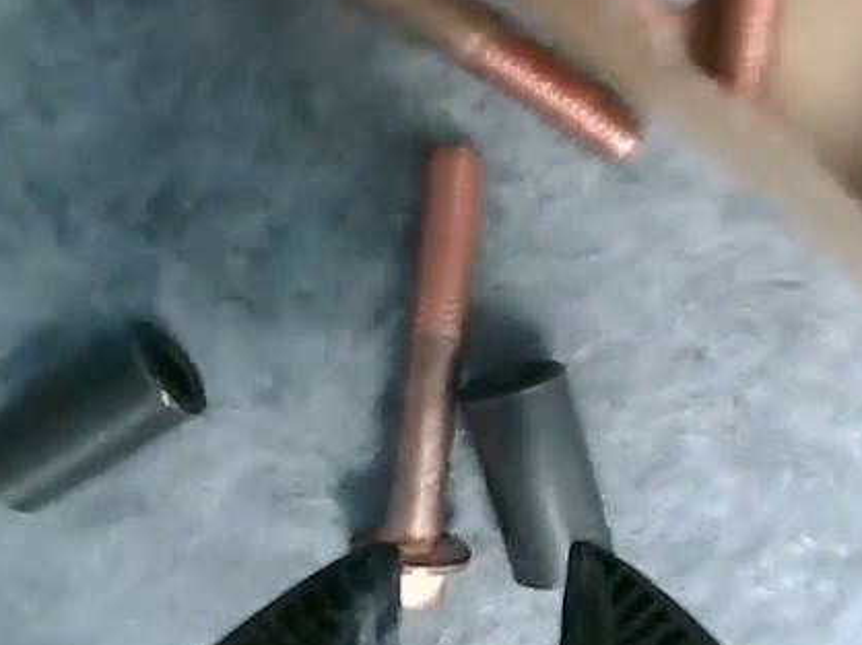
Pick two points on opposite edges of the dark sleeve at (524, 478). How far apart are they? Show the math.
Actual size ≈ 1.7 cm
Edges: (489, 490), (587, 458)
Size in the image = √((587 − 489)² + (490 − 458)²) = 103 px
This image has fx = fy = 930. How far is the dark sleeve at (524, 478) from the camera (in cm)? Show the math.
Distance = focal length × actual size / size in the image = 930 × 1.7 / 103 = 15.3 cm
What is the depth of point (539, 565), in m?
0.155
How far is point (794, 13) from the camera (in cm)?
14.4
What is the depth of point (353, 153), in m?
0.150
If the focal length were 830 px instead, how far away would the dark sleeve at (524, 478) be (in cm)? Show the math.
Distance = focal length × actual size / size in the image = 830 × 1.7 / 103 = 13.7 cm
